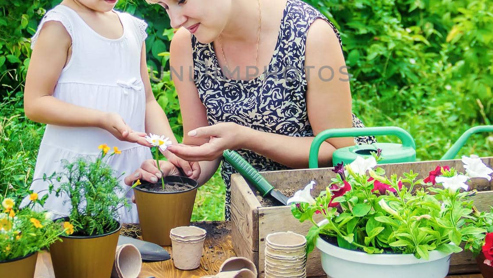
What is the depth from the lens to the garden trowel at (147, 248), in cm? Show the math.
Edge pixels: (117, 243), (170, 258)
True span across the line of sight ~ 11.9 cm
Apparent span = sqrt((170 - 117)**2 + (258 - 243)**2) = 55 px
Focal length ~ 620 px
Distance = focal length * true span / apparent span = 620 * 11.9 / 55 = 134.1 cm
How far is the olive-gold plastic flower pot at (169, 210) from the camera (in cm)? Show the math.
Edge pixels: (168, 175), (167, 246)
True span across the line of sight ~ 15.8 cm
Apparent span = sqrt((168 - 167)**2 + (246 - 175)**2) = 71 px
Distance = focal length * true span / apparent span = 620 * 15.8 / 71 = 138.0 cm
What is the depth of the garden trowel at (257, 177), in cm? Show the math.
Edge pixels: (224, 151), (285, 205)
True span across the line of sight ~ 17.6 cm
Apparent span = sqrt((285 - 224)**2 + (205 - 151)**2) = 81 px
Distance = focal length * true span / apparent span = 620 * 17.6 / 81 = 134.7 cm
